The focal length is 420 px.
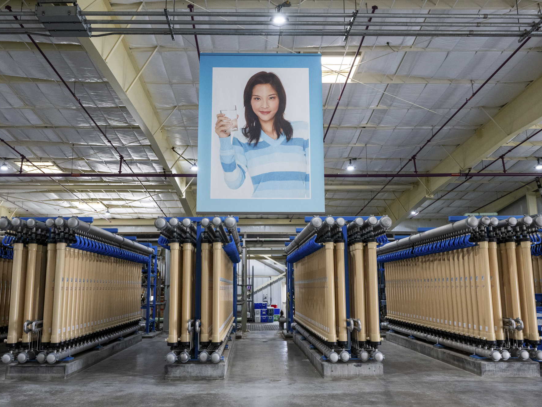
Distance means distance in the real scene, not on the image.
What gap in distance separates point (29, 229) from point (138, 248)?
16.2 feet

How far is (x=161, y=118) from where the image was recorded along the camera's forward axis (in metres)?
15.1

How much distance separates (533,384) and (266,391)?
494 centimetres

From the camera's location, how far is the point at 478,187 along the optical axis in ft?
76.7

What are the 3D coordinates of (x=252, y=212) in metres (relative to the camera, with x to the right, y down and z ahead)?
(-0.35, 0.17, 8.02)

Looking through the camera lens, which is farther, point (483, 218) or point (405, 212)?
point (405, 212)

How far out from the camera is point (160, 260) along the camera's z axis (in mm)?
22050

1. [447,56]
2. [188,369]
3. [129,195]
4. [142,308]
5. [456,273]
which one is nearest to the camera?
[188,369]

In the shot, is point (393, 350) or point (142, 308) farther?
point (142, 308)

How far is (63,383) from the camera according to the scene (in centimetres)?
795

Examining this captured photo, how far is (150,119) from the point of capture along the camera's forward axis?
45.7 feet

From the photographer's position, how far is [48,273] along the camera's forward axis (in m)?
8.73

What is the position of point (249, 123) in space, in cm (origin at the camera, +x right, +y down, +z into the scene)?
(-45, -163, 857)

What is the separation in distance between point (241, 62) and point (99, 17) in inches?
152

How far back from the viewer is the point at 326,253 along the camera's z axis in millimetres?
8950

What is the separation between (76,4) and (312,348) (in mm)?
9147

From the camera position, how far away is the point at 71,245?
29.3 feet

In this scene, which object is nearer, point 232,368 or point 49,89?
point 232,368

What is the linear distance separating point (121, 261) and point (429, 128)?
40.7 ft

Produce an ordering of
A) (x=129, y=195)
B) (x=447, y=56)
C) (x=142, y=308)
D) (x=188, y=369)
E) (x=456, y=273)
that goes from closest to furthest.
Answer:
1. (x=188, y=369)
2. (x=456, y=273)
3. (x=447, y=56)
4. (x=142, y=308)
5. (x=129, y=195)

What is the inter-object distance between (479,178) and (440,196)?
122 inches

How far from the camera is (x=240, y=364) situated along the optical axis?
9932 mm

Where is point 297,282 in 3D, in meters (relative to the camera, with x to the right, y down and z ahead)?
(0.96, 2.89, 15.38)
